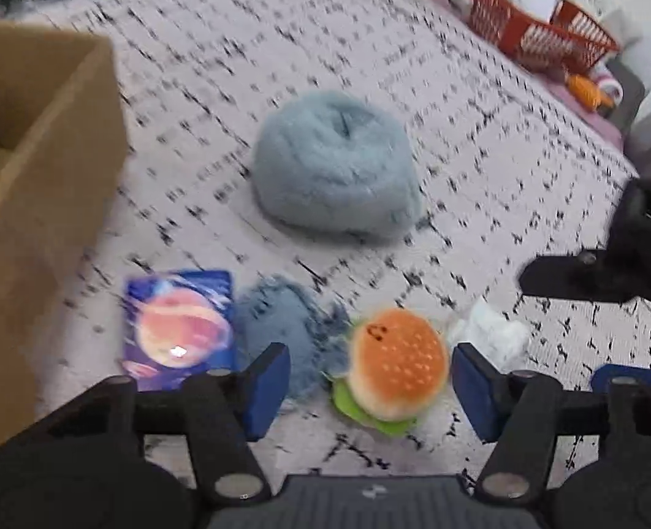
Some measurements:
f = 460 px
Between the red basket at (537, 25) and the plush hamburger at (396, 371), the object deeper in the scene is the red basket.
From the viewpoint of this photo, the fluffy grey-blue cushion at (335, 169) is 21 cm away.
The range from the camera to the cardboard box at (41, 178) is 14 cm.
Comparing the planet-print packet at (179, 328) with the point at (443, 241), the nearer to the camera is the planet-print packet at (179, 328).
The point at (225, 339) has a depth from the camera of 19 cm.
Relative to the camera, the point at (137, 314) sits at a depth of 19 cm.
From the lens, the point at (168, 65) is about 30 cm away.
